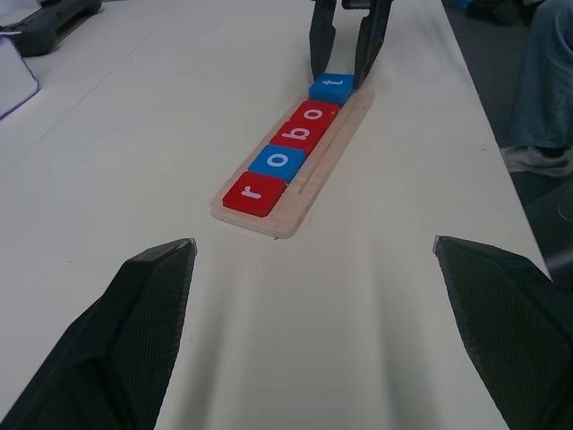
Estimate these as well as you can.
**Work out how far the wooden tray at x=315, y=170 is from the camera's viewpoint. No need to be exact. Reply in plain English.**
Approximately 234 mm.

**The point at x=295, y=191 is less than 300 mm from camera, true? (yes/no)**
yes

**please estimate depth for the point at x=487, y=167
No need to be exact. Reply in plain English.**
222 mm from the camera.

